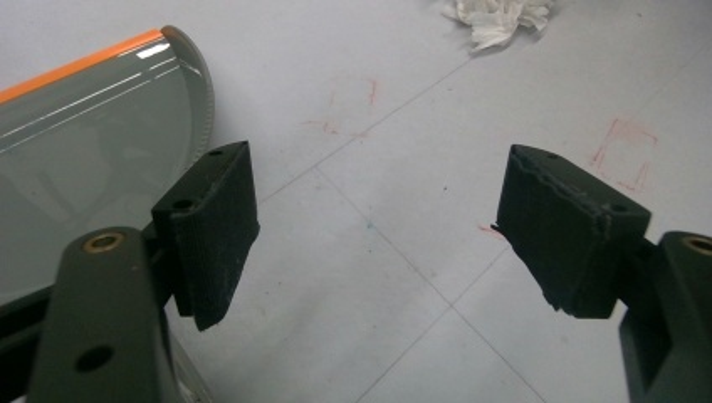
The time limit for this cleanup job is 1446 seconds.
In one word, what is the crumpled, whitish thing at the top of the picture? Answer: Tissue
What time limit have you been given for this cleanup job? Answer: The time limit is 1446 seconds.
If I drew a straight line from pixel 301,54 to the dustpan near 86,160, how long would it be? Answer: 13.0 cm.
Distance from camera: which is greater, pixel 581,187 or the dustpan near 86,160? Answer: The dustpan near 86,160.
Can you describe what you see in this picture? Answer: Your two black gripper fingers are open above a pale surface with thin lines and faint red marks, with a grey object with an orange edge on the left and a crumpled whitish wad at the top.
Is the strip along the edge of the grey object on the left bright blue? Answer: No, it's orange.
